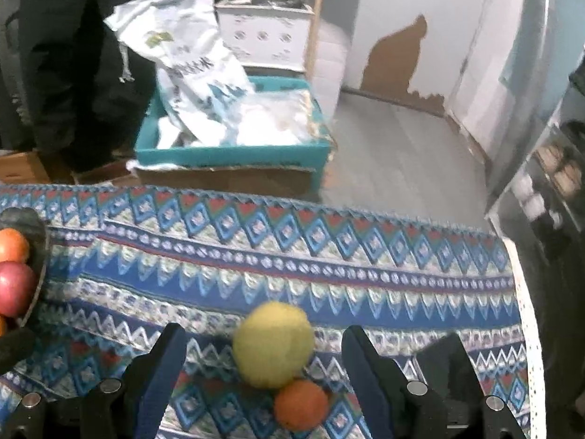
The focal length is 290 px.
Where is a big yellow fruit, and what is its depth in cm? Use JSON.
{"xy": [273, 344], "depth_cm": 22.9}
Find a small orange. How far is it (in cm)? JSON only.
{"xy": [302, 403], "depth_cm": 21.9}
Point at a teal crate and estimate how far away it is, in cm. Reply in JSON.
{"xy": [310, 155], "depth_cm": 49.0}
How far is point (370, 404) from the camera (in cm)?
7.9
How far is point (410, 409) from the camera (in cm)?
6.6
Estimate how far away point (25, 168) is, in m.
0.694
